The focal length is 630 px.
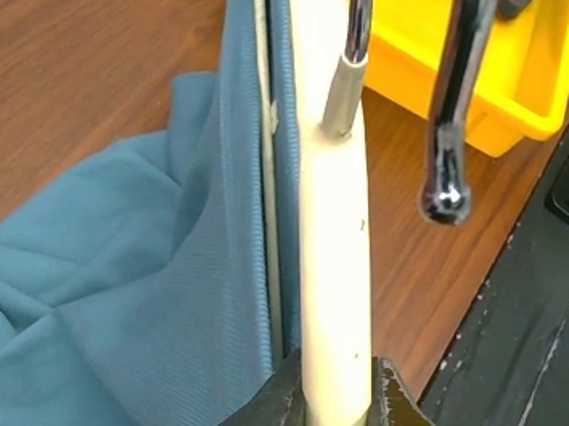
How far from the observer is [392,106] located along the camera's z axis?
0.456 meters

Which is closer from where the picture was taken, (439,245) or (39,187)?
(39,187)

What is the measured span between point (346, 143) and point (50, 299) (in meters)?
0.241

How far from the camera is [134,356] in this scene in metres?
0.278

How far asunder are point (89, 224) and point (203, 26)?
0.168 m

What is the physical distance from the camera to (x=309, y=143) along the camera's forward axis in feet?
0.382

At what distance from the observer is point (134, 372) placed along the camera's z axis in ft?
0.899

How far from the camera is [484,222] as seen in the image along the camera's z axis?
1.415 ft

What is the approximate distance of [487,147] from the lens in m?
0.449

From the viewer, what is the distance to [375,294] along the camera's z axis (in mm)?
383

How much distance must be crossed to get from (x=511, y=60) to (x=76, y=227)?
14.53 inches

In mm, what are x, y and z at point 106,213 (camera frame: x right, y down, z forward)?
(-93, 1, 353)

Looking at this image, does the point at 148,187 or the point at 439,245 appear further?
the point at 439,245

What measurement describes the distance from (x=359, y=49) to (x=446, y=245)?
1.086 ft

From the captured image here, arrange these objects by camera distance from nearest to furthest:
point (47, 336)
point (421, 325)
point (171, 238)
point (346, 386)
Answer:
point (346, 386) → point (47, 336) → point (171, 238) → point (421, 325)

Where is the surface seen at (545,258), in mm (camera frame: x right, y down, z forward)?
(187, 32, 428)

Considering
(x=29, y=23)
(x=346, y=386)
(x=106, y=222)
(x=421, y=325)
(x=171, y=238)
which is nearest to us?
(x=346, y=386)

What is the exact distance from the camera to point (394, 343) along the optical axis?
1.216 feet

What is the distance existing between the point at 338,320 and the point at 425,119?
0.374 meters

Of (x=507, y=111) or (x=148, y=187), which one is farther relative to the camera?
(x=507, y=111)

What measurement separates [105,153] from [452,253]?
223 millimetres

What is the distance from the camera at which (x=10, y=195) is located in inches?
13.95

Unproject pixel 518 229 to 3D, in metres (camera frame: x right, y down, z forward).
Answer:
(0.168, 0.011, 0.434)
